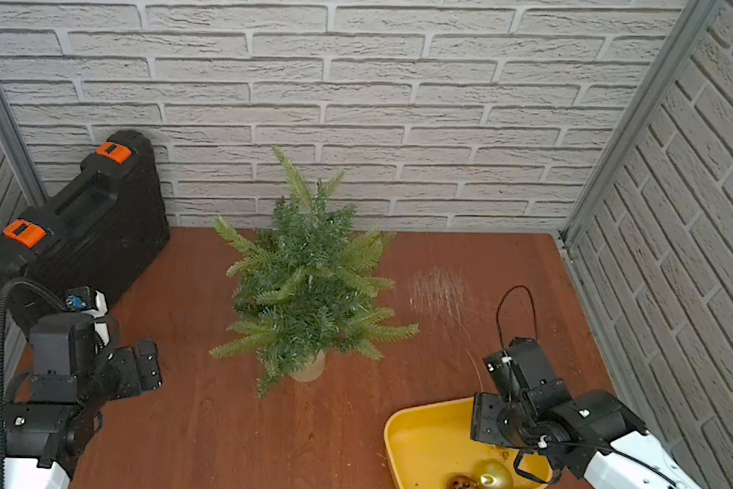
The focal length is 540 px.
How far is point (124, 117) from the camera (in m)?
1.06
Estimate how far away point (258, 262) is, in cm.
78.9
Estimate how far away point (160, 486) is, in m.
0.88
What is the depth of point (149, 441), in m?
0.92
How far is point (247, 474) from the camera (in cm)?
88.9
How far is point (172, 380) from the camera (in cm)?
99.6
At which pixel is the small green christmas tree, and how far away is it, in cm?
(300, 292), 82.8 cm
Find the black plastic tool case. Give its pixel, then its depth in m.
(98, 229), 0.935 m
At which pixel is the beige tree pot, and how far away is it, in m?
(316, 368), 0.970 m
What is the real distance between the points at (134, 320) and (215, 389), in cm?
23.2
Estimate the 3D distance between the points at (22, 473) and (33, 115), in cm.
79.1
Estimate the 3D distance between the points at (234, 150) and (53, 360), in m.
0.68
